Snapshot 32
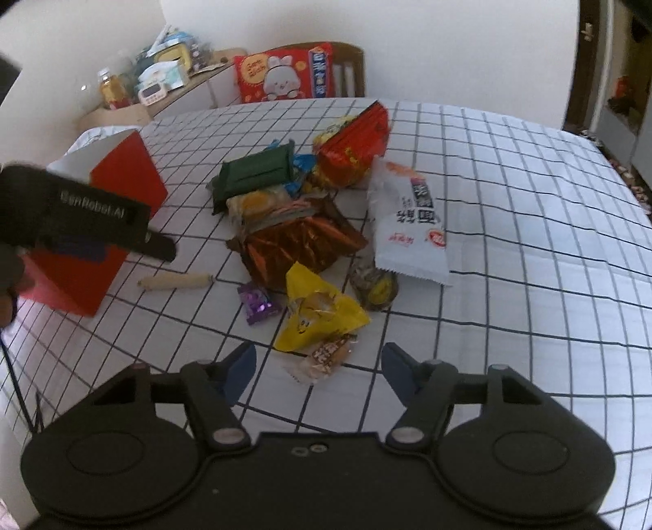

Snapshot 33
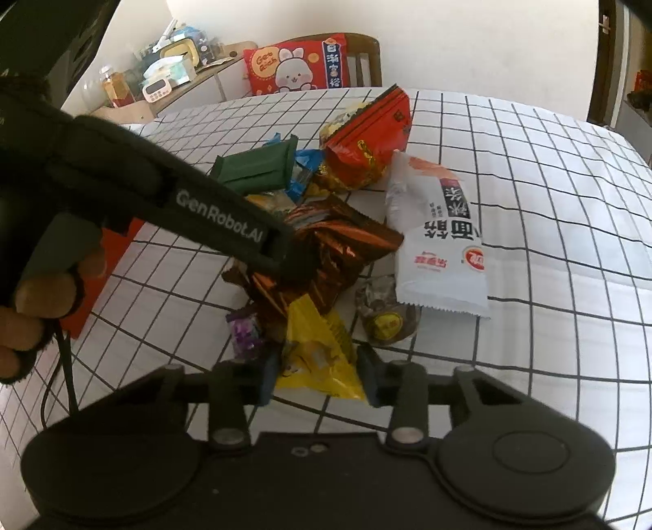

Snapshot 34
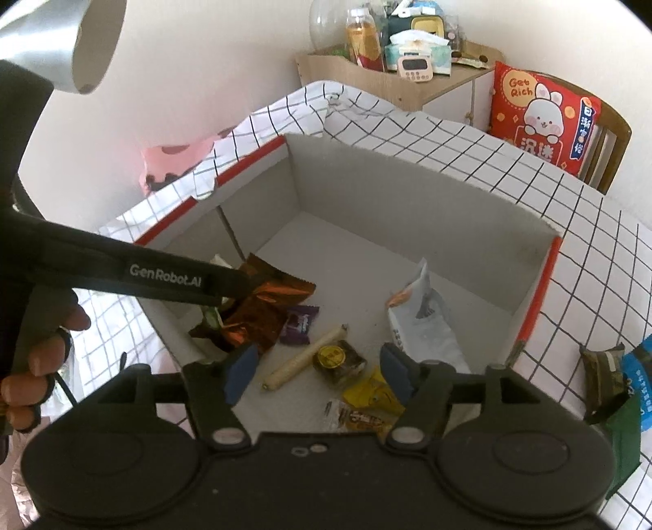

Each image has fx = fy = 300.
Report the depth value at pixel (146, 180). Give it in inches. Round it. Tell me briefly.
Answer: The depth is 18 inches.
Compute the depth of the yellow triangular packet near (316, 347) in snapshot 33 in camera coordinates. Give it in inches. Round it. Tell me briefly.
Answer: About 5 inches.
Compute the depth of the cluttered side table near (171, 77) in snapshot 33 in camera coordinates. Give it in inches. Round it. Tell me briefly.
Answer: Close to 26 inches.
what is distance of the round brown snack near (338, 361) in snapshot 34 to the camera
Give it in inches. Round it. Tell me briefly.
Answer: Around 9 inches.
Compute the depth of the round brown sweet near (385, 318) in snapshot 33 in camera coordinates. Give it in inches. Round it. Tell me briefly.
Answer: The depth is 6 inches.
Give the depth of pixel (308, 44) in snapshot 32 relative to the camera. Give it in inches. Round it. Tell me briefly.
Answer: It's about 34 inches away.
